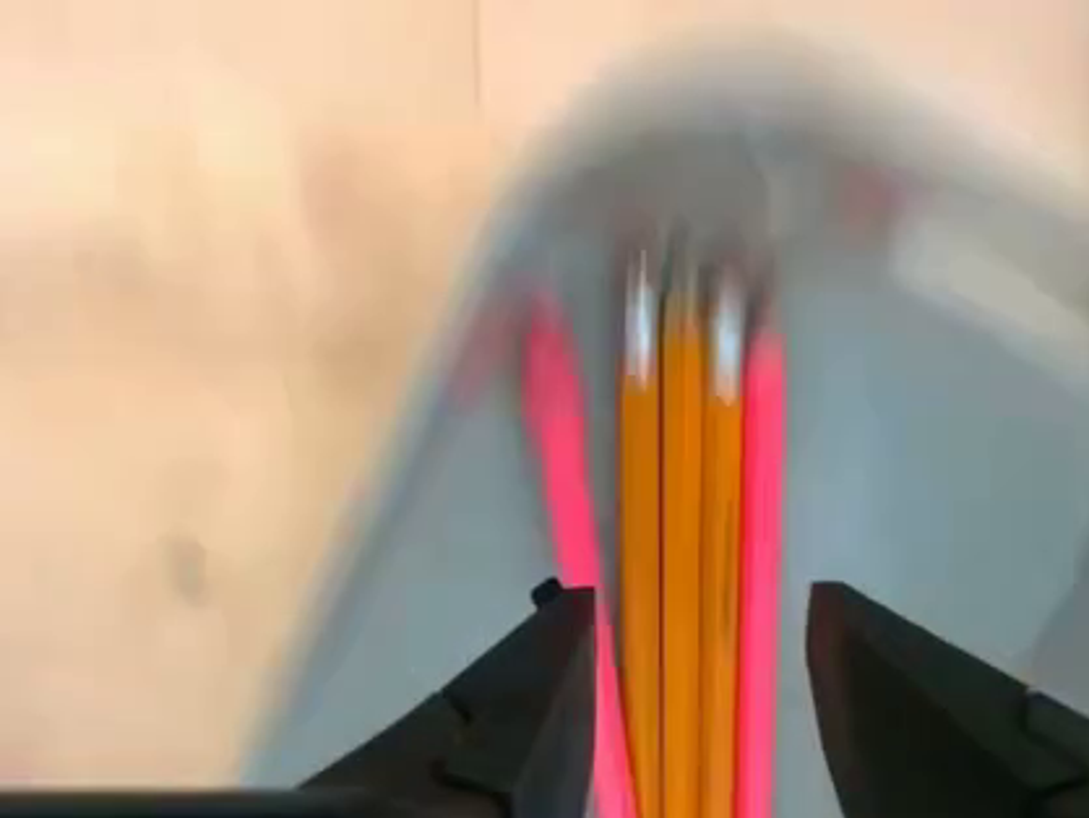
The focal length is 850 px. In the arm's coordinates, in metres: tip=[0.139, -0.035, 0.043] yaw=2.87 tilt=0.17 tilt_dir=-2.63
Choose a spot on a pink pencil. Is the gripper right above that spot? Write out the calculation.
Pink pencil: pixel (553, 402)
Where the gripper would land: (641, 506)
Offset right in the picture ≈ -0.017 m
Offset up in the picture ≈ 0.020 m
Picture right, in the arm's axes = (cos(yaw), sin(yaw)) = (cos(2.87), sin(2.87)) = (-0.963, 0.268)
Picture up, in the arm's axes = (-sin(yaw), cos(yaw)) = (-0.268, -0.963)
Move = offset right × picture right + offset up × picture up = -0.017 × (-0.963, 0.268) + 0.020 × (-0.268, -0.963) = (0.011, -0.024) m
New position = tip + move = (0.139, -0.035) + (0.011, -0.024) = (0.150, -0.059) m
Distance to move = √(0.011² + (-0.024)²) = 0.026 m
Lined up (within 0.02 m)? 0.026 ≥ 0.02, so no
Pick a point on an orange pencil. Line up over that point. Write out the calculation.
Orange pencil: pixel (681, 316)
Where the gripper would land: (641, 506)
Offset right in the picture ≈ 0.007 m
Offset up in the picture ≈ 0.035 m
Picture right, in the arm's axes = (cos(yaw), sin(yaw)) = (cos(2.87), sin(2.87)) = (-0.963, 0.268)
Picture up, in the arm's axes = (-sin(yaw), cos(yaw)) = (-0.268, -0.963)
Move = offset right × picture right + offset up × picture up = 0.007 × (-0.963, 0.268) + 0.035 × (-0.268, -0.963) = (-0.016, -0.032) m
New position = tip + move = (0.139, -0.035) + (-0.016, -0.032) = (0.123, -0.067) m
Distance to move = √((-0.016)² + (-0.032)²) = 0.036 m
Lined up already (within 0.02 m)? 0.036 ≥ 0.02, so no
